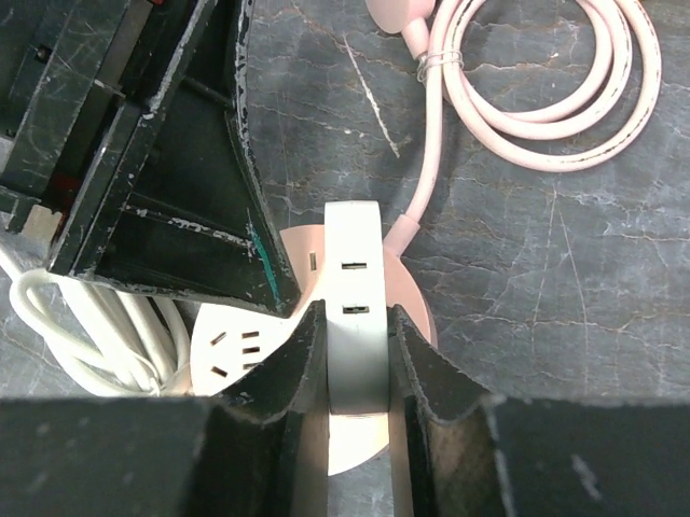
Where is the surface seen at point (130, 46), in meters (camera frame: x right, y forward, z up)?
(-0.057, 0.126, 0.056)

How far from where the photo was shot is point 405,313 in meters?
0.131

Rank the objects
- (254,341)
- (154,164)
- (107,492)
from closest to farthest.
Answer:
(107,492)
(154,164)
(254,341)

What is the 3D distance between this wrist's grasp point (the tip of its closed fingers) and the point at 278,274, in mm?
40

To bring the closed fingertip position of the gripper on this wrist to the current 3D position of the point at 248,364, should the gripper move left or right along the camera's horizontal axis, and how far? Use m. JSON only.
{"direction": "left", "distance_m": 0.045}

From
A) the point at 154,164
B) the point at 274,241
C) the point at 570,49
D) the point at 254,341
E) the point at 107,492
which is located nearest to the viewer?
the point at 107,492

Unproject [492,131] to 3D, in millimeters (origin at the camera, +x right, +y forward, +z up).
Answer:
(65, 204, 56)

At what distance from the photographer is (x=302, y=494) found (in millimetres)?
63

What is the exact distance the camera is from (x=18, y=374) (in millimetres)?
250

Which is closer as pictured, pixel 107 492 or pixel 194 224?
pixel 107 492

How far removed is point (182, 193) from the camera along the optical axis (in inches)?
5.80

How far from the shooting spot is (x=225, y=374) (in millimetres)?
193

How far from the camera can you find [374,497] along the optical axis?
0.216m

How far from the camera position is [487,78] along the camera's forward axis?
218 mm

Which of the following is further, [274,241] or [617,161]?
[617,161]

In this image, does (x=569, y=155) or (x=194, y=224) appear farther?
(x=569, y=155)

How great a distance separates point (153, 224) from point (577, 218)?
177 millimetres

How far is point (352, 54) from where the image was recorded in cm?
23.0

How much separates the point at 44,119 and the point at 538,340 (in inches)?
7.85

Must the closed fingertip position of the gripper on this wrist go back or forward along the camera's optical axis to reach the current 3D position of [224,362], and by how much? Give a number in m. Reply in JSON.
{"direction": "forward", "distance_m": 0.041}

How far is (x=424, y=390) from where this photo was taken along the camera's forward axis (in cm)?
8.0

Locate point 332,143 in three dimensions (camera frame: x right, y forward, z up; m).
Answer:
(-0.006, 0.229, 0.056)

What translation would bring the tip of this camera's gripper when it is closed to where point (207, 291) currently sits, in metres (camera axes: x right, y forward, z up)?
(-0.052, 0.013, 0.006)

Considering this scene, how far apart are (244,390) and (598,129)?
0.665 ft

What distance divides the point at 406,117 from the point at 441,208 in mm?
47

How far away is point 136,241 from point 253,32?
0.479ft

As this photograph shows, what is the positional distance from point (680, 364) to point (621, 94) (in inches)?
4.92
